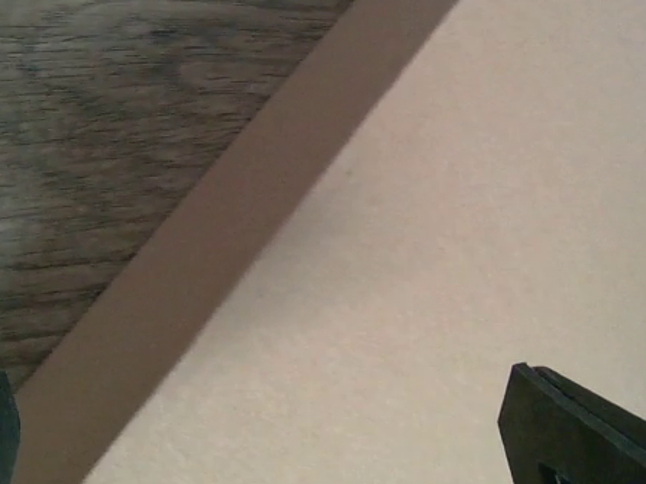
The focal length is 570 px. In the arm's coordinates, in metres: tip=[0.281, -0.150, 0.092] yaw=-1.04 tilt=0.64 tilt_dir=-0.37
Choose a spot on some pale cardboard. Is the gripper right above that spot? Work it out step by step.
Pale cardboard: pixel (477, 176)
Spot straight below the gripper: (196, 359)
Gap right in the picture ≈ 0.085 m
Gap up in the picture ≈ 0.036 m
Picture right, in the arm's axes = (cos(yaw), sin(yaw)) = (cos(-1.04), sin(-1.04)) = (0.506, -0.862)
Picture up, in the arm's axes = (-sin(yaw), cos(yaw)) = (0.862, 0.506)
Move = gap right * picture right + gap up * picture up = 0.085 * (0.506, -0.862) + 0.036 * (0.862, 0.506) = (0.074, -0.055) m
New position = tip + move = (0.281, -0.150) + (0.074, -0.055) = (0.355, -0.205) m
Distance to move = sqrt(0.074^2 + (-0.055)^2) = 0.092 m
Lined up (within 0.02 m)? 0.092 >= 0.02, so no
